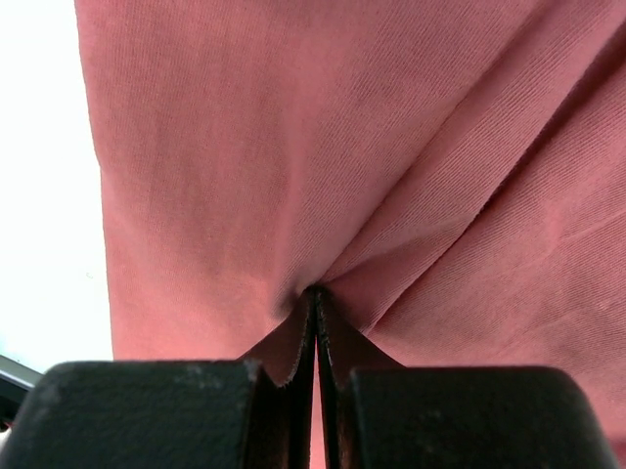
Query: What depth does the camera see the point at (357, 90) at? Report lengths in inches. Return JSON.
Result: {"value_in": 3.7}
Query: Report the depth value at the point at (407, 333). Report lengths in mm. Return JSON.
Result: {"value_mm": 137}
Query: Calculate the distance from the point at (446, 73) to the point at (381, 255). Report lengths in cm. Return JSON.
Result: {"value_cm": 5.5}
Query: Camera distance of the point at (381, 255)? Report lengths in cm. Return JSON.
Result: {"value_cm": 12.2}
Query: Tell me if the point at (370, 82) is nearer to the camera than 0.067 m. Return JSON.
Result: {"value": false}
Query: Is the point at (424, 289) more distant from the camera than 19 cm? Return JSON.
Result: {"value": false}
